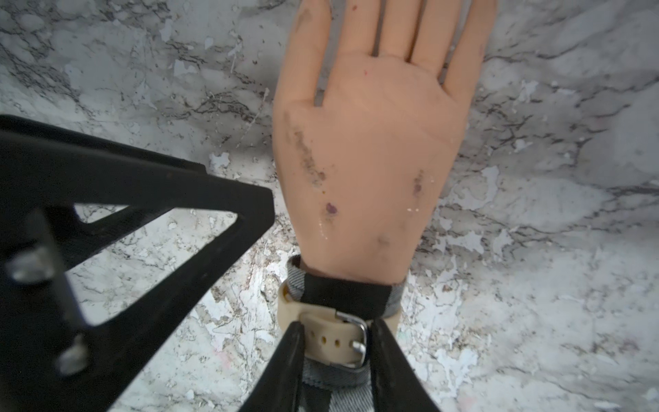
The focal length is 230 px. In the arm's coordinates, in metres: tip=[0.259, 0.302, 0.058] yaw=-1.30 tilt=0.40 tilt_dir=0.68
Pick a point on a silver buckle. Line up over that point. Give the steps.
Silver buckle: pixel (358, 346)
Where the gripper would land: (332, 336)
Gap right in the image ≈ 0.011 m
Gap up in the image ≈ 0.003 m
Image right, in the arm's axes = (cos(yaw), sin(yaw)) = (cos(-1.30), sin(-1.30)) = (0.267, -0.964)
Image up, in the arm's axes = (-sin(yaw), cos(yaw)) = (0.964, 0.267)
Move = gap right × image right + gap up × image up = 0.011 × (0.267, -0.964) + 0.003 × (0.964, 0.267) = (0.006, -0.010) m
Target = tip + move = (0.259, 0.302) + (0.006, -0.010) = (0.265, 0.292) m
Length of the move = √(0.006² + (-0.010)²) = 0.012 m
Already lined up (within 0.02 m)? 0.012 < 0.02, so yes
